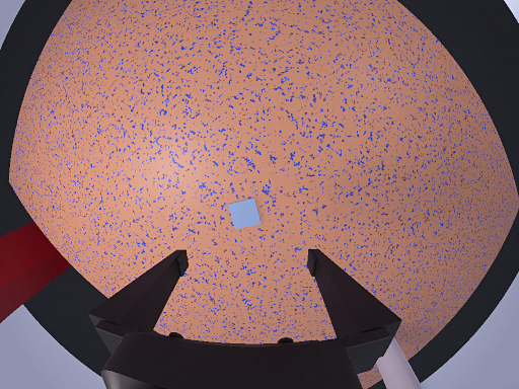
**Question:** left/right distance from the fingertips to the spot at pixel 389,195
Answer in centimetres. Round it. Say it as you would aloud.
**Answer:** right by twenty-five centimetres

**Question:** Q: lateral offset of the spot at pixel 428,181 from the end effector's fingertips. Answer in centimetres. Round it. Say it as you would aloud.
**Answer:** right by thirty-five centimetres

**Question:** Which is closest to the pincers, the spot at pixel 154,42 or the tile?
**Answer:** the tile

